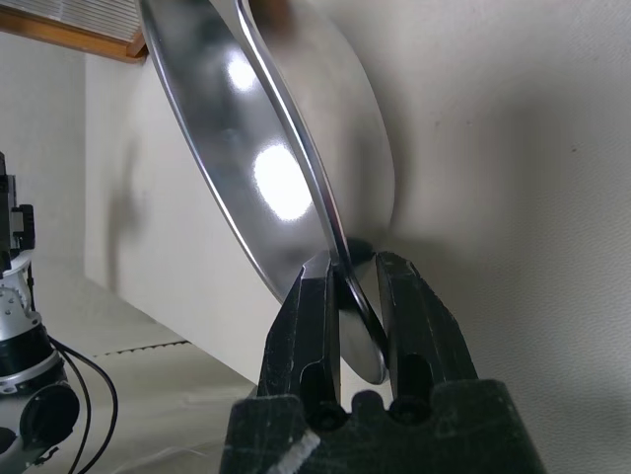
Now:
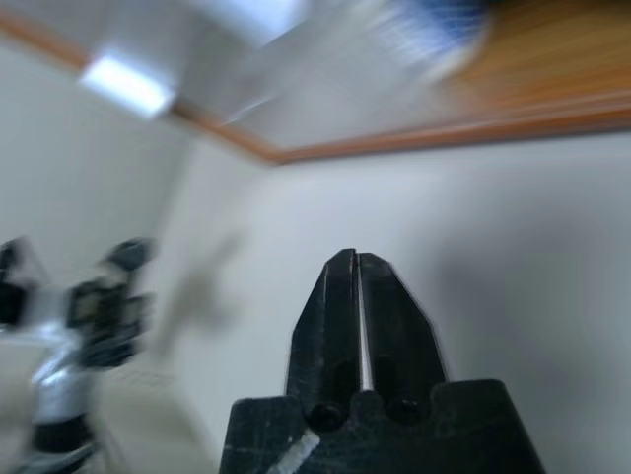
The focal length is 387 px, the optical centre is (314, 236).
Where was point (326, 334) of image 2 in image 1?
on the gripper
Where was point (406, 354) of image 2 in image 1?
on the gripper
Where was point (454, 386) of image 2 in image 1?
on the gripper
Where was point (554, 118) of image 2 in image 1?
out of view
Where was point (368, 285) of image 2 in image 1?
on the gripper
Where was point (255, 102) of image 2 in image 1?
out of view
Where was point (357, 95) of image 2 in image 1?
out of view
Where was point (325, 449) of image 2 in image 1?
on the gripper
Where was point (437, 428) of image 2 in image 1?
on the gripper
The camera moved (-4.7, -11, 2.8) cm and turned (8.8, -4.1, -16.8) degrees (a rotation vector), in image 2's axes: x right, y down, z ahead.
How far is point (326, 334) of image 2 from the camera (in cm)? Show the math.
In image 1: it moves with the camera, so can't triangulate
Depth by eye ≈ 7.7 cm
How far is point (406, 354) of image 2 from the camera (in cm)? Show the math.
In image 1: it moves with the camera, so can't triangulate
Depth by eye ≈ 7.2 cm
